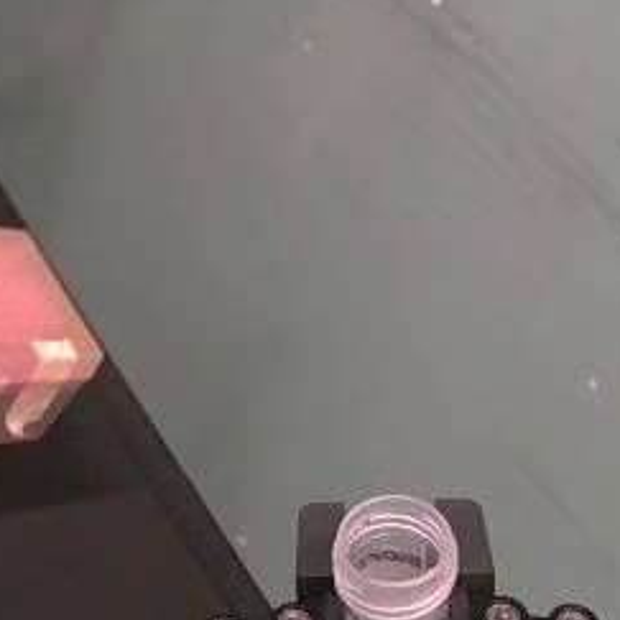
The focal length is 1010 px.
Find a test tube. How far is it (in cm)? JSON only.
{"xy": [396, 547], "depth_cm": 14.4}
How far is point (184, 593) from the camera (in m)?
0.427
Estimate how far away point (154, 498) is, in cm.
46.0
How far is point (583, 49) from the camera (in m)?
0.768
